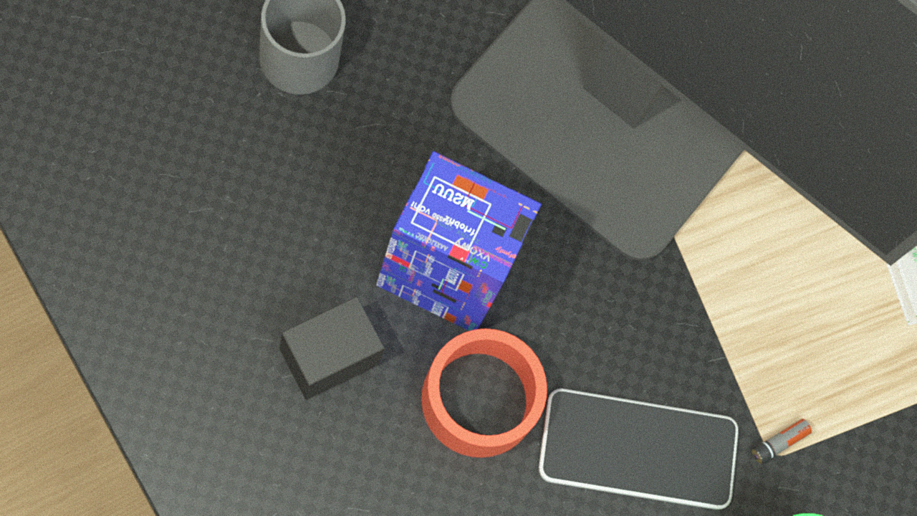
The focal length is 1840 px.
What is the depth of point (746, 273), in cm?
152.6
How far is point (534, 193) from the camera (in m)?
1.523
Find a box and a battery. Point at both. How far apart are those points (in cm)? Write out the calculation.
Box: at (331, 347), depth ≈ 140.6 cm
Battery: at (781, 441), depth ≈ 147.5 cm
Difference across the image ≈ 36.4 cm
Depth difference = 147.5 - 140.6 = 6.9 cm
Total distance = √(difference across the image² + depth difference²) = √(36.4² + 6.9²) = 37.0 cm
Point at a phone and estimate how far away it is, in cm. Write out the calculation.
Pixel: (638, 449)
Opposite edges: (543, 433), (734, 464)
Size in pixels = √((734 - 543)² + (464 - 433)²) = 193 px
Physical size ≈ 15.6 cm
Distance = focal length × physical size / size in pixels = 1840 × 15.6 / 193 = 148.7 cm
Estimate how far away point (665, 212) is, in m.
1.521
